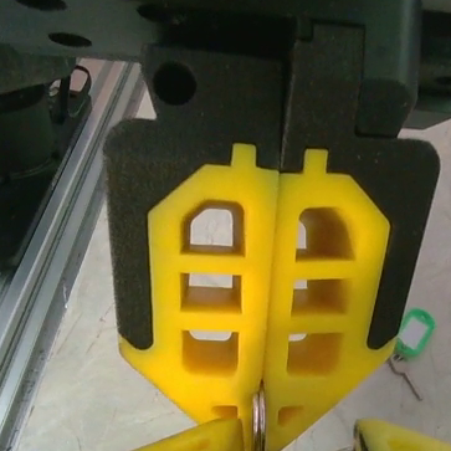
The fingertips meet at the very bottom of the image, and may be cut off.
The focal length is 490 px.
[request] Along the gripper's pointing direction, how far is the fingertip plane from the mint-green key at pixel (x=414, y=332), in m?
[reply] The mint-green key at pixel (x=414, y=332) is 0.224 m ahead.
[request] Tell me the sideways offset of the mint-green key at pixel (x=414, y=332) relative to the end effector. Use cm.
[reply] Maybe 8.5 cm right.
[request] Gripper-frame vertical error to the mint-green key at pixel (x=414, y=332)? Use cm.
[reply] The up/down offset of the mint-green key at pixel (x=414, y=332) from the tool axis, in the gripper's frame, is 12.7 cm down.
